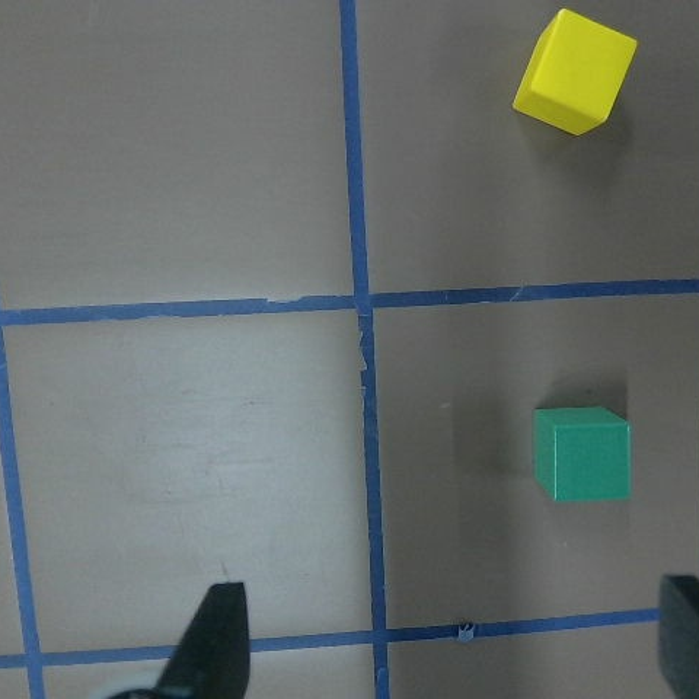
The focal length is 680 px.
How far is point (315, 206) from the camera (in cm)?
43.4
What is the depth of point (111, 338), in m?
0.44
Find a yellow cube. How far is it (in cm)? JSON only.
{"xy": [574, 76], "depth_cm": 38.7}
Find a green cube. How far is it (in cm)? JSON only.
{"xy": [581, 443], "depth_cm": 41.5}
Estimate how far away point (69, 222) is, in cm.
42.6
